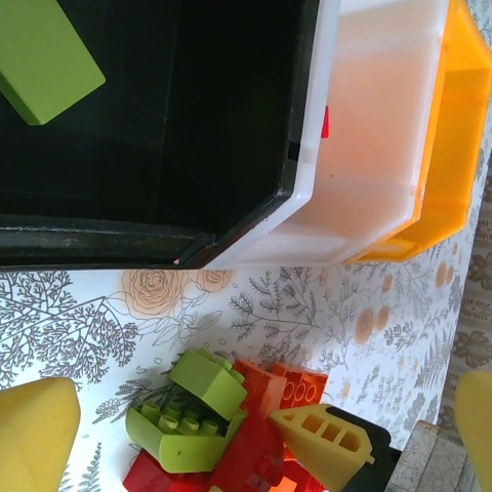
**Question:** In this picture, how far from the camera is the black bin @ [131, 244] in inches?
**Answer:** 5.9 inches

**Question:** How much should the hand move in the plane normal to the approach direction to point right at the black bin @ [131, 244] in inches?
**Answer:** 2.0 inches to the left / 0.3 inches up

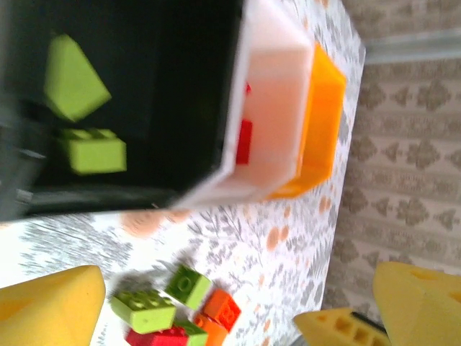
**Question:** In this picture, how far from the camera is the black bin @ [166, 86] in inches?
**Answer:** 8.7 inches

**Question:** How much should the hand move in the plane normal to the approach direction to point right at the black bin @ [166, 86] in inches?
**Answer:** 2.1 inches to the left / 1.5 inches up

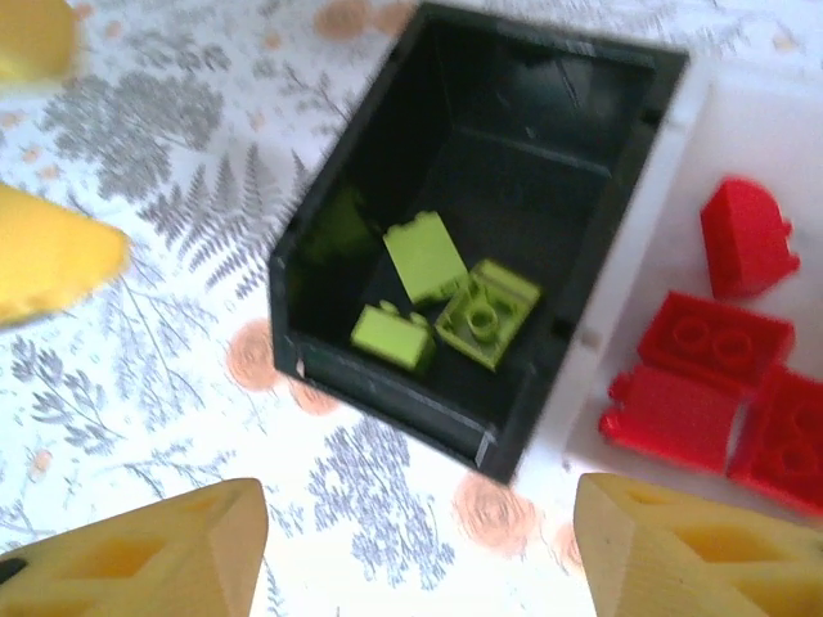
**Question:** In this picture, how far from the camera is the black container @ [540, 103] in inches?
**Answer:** 9.5 inches

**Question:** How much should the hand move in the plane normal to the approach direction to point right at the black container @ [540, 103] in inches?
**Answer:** 2.4 inches to the right / 2.3 inches up

